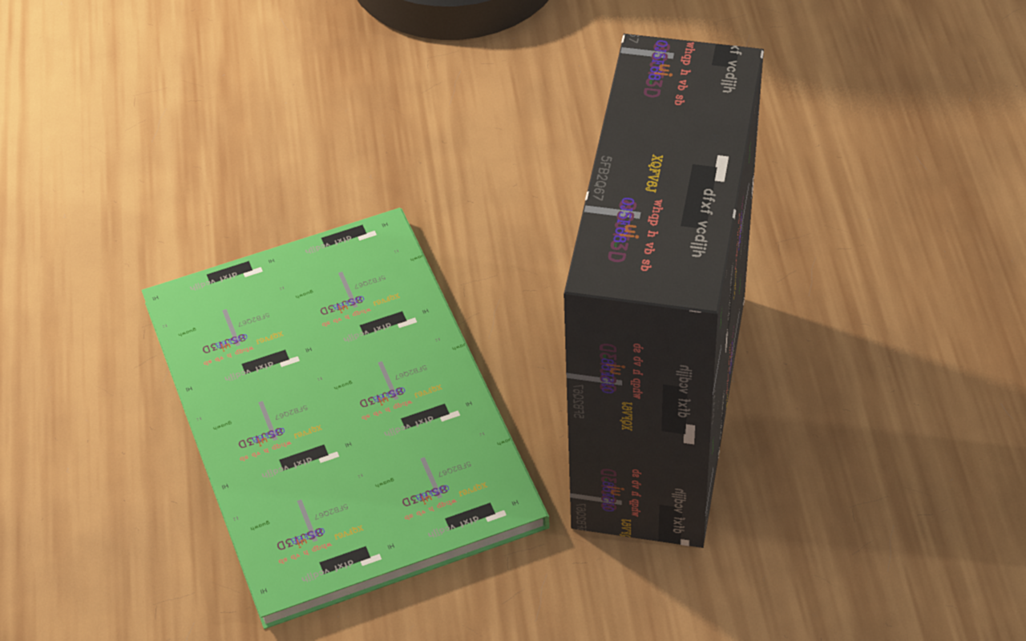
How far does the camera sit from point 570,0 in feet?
4.162

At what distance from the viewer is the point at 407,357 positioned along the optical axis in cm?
109.7

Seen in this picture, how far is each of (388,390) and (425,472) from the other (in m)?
0.054

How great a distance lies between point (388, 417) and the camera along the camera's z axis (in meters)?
1.074

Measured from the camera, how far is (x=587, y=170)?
1.186 m

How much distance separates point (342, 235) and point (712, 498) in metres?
0.251

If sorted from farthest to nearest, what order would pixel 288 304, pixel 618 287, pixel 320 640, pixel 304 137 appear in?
pixel 304 137, pixel 288 304, pixel 320 640, pixel 618 287

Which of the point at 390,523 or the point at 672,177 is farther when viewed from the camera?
the point at 390,523

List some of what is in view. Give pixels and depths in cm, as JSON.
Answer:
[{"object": "book", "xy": [340, 417], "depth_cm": 107.6}]

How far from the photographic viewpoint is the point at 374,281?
1128 millimetres

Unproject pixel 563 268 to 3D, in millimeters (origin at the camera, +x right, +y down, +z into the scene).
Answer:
(27, -28, 1144)

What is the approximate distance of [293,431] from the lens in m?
1.071

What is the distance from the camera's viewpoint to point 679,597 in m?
1.019

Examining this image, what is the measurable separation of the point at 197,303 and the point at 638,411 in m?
0.283

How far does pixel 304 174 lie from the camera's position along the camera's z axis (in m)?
1.192

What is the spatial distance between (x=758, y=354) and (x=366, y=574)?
0.780 feet

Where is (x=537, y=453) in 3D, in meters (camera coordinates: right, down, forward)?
(0.012, 0.066, 1.072)

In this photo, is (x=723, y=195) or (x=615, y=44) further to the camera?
(x=615, y=44)
